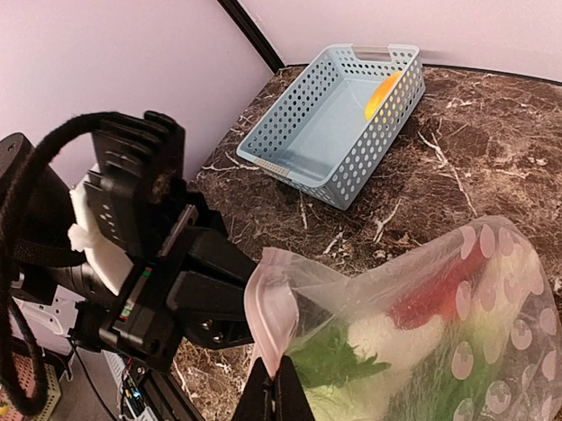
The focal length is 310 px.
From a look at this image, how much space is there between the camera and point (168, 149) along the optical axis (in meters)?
0.094

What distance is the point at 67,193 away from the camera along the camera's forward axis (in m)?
0.151

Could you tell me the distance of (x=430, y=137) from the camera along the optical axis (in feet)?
1.367

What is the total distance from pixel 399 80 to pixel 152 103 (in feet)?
1.725

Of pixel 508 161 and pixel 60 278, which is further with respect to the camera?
pixel 508 161

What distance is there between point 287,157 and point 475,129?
1.062ft

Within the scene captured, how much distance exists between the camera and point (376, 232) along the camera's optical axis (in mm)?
391

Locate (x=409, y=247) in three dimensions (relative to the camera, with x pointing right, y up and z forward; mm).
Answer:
(158, -46, 355)

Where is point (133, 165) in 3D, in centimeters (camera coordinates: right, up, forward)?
(-4.2, 1.3, 8.0)

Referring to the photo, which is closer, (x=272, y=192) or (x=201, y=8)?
(x=272, y=192)

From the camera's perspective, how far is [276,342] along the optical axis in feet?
0.288

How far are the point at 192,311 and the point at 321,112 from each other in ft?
1.688

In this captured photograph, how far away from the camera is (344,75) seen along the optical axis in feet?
1.910

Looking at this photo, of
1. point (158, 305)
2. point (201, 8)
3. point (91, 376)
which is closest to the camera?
point (158, 305)

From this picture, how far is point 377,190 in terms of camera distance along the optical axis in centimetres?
42.2

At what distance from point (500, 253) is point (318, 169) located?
313 millimetres

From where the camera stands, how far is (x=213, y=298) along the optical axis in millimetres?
134
